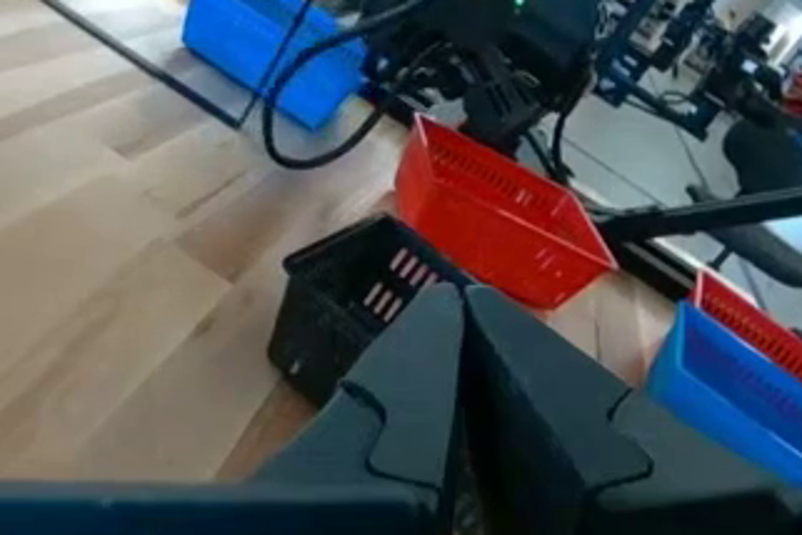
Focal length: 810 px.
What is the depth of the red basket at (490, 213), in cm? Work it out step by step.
Real size ~ 16.1 cm
Edge pixels: (398, 170), (601, 274)
Apparent size = sqrt((601 - 398)**2 + (274 - 170)**2) = 228 px
Depth = focal length * real size / apparent size = 810 * 16.1 / 228 = 57.2 cm
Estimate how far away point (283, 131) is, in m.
0.60
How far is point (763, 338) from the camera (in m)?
0.65
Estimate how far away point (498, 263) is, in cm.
56.5
